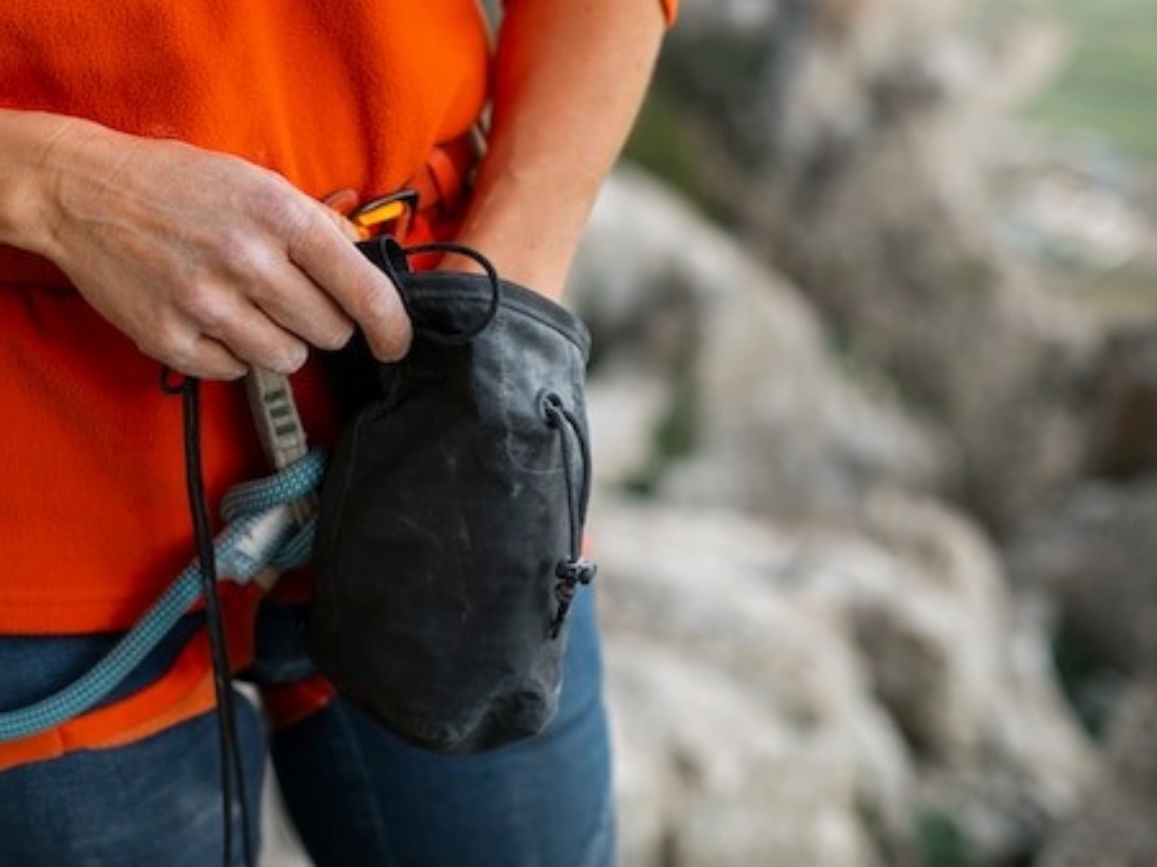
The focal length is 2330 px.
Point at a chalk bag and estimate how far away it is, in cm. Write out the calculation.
Position in the image: (456, 513)
Edge pixels: (435, 749), (476, 255)
Span in pixels = √((476 − 435)² + (749 − 255)²) = 496 px
Actual span ≈ 20.5 cm
Depth = focal length × actual span / span in pixels = 2330 × 20.5 / 496 = 96.3 cm
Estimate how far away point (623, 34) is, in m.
1.05
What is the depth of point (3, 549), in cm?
98.1
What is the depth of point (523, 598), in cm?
97.0
